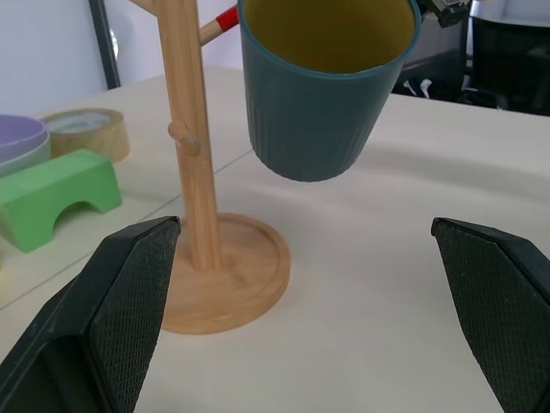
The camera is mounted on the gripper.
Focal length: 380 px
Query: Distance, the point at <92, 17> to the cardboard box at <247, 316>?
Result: I can't answer that: there isn't a cardboard box in the photo.
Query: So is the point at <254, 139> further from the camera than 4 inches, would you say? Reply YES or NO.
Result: YES
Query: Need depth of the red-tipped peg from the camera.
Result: Measured from the camera, the red-tipped peg is 7.9 inches away.
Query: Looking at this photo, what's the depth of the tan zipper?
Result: No tan zipper in view, so I can't say.
